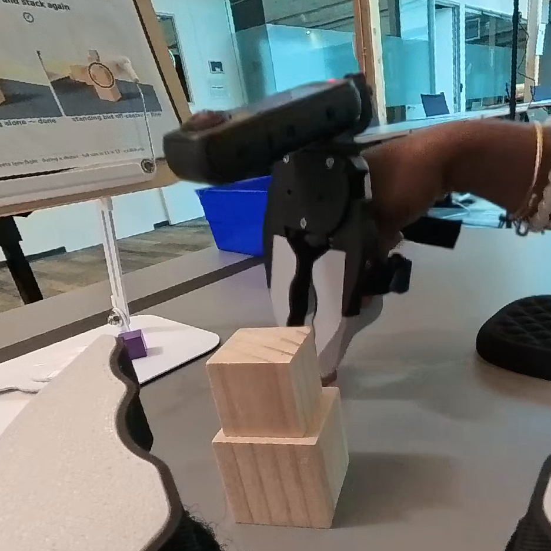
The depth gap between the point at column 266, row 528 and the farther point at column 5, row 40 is 182 mm.
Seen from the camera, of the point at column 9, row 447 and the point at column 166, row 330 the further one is the point at column 166, row 330.
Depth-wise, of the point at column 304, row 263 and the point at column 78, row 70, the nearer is the point at column 304, row 263.
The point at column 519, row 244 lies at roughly 620 mm from the camera.
